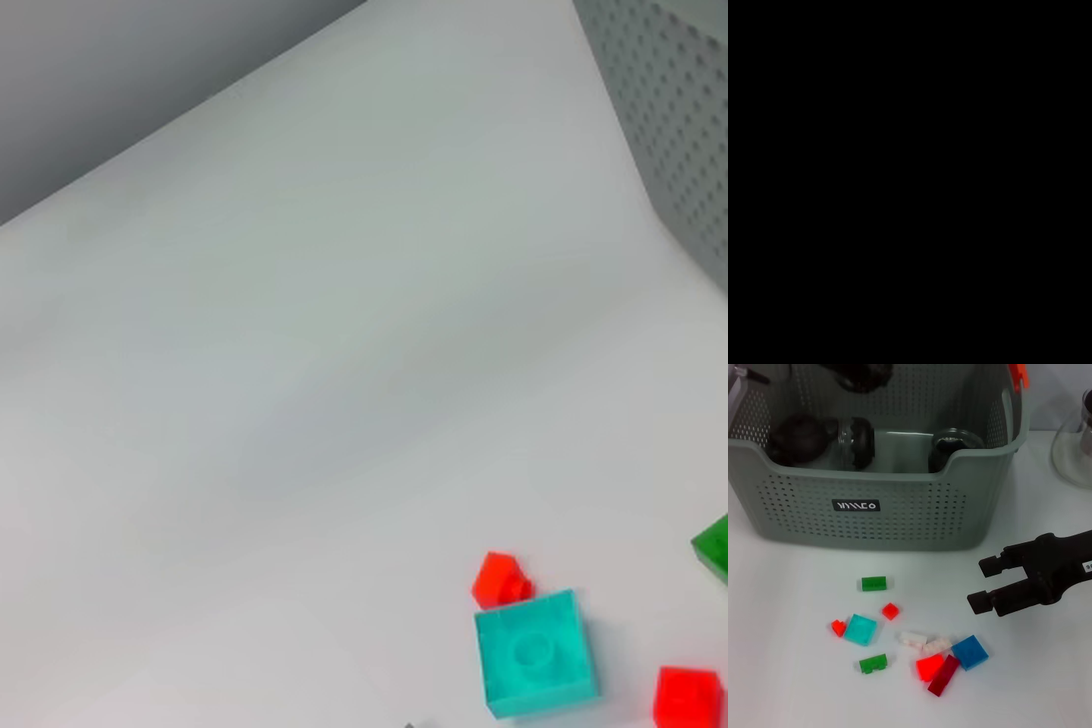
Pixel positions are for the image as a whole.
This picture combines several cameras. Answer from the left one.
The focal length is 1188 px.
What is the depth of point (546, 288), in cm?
47.8
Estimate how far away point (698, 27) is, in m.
0.295
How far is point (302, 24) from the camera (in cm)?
80.2
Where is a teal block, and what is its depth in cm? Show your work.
Position in the image: (532, 653)
Endpoints: (481, 668), (589, 643)
Size in pixels = sqrt((589 - 481)**2 + (668 - 643)**2) = 111 px
Actual size ~ 3.3 cm
Distance from the camera = focal length * actual size / size in pixels = 1188 * 3.3 / 111 = 35.3 cm
